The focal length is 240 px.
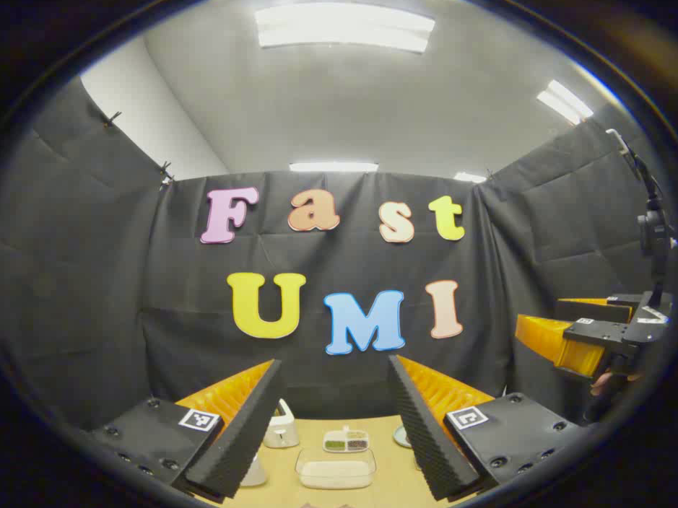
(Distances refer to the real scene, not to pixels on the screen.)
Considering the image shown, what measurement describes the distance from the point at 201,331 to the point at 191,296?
0.201 m

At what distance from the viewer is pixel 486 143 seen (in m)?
2.255

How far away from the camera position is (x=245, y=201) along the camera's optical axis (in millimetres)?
1188

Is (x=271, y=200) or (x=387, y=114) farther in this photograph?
(x=387, y=114)

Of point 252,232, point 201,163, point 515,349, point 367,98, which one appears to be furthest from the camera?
point 201,163

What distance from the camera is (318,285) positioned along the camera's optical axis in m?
1.050

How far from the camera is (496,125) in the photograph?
1.862 metres

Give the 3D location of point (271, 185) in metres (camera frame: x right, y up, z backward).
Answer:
(-0.384, 0.448, -1.236)

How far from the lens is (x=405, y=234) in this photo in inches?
42.98

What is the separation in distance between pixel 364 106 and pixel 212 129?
204.2 centimetres

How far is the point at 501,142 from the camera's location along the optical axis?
2.109 metres

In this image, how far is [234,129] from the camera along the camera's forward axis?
96.86 inches

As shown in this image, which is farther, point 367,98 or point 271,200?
point 367,98

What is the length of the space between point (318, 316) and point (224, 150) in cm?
326.1

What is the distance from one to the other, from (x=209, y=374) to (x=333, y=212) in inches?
44.32

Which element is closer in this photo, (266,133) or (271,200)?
(271,200)

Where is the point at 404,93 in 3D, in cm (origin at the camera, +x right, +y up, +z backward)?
(71.7, 197.2, -183.8)

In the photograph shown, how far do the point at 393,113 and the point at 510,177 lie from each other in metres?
1.961

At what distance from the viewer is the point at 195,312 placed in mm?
929

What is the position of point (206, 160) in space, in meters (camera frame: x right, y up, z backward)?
(-1.838, 1.500, -2.589)

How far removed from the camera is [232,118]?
2259 mm

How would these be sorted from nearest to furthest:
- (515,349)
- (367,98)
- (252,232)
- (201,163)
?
(515,349) < (252,232) < (367,98) < (201,163)

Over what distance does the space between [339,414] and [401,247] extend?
998 millimetres
